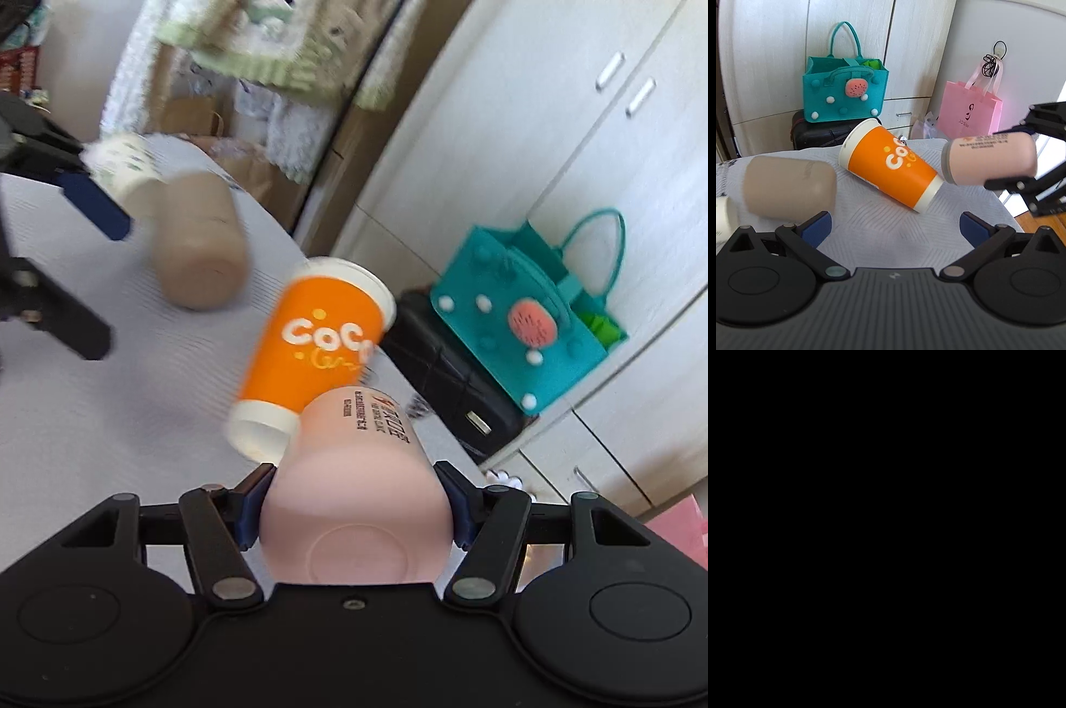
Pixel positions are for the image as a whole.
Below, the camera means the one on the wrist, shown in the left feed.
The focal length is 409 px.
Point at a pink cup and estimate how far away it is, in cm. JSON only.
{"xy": [356, 506], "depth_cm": 9.7}
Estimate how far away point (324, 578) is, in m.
0.10
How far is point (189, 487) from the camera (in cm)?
23.3
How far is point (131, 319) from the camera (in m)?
0.28
